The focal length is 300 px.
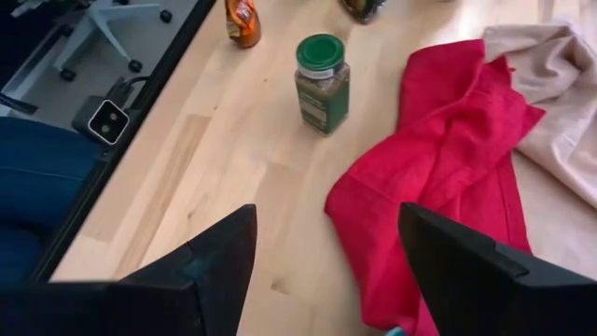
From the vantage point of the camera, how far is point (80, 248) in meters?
0.334

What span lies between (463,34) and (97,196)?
513 millimetres

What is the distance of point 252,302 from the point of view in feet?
0.943

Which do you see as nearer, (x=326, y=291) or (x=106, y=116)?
(x=326, y=291)

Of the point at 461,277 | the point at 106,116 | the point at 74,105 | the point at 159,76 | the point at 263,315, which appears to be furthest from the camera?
the point at 74,105

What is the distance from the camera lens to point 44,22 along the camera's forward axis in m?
1.760

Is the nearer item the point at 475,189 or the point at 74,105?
the point at 475,189

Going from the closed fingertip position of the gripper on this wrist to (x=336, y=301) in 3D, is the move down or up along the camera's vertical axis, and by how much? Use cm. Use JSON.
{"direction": "down", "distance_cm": 10.4}

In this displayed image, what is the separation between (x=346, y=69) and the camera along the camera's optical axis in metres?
0.291

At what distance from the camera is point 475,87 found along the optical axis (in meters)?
0.328

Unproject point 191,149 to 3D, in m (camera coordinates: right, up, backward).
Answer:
(-0.129, 0.022, -0.373)

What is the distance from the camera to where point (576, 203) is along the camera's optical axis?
0.286 meters

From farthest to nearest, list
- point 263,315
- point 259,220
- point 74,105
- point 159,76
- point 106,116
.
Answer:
1. point 74,105
2. point 159,76
3. point 106,116
4. point 259,220
5. point 263,315

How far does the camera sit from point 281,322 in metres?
0.277

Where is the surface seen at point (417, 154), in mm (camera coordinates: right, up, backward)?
(126, 14, -317)

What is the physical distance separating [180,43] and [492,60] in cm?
42.3

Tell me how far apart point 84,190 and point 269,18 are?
350mm

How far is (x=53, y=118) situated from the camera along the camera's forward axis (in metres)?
1.590

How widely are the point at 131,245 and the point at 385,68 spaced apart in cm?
37.0

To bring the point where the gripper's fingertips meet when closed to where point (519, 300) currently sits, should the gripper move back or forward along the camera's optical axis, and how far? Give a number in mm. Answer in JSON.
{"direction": "back", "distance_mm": 53}

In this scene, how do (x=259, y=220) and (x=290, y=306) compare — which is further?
(x=259, y=220)

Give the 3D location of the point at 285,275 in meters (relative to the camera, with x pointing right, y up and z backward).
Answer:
(-0.010, -0.105, -0.295)

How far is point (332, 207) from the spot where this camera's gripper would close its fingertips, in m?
0.190

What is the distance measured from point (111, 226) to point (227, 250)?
334 millimetres

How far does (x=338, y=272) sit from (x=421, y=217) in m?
0.215

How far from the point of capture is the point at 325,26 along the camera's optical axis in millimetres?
440

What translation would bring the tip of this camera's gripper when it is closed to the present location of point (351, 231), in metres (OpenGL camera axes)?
(0.038, -0.038, -0.163)
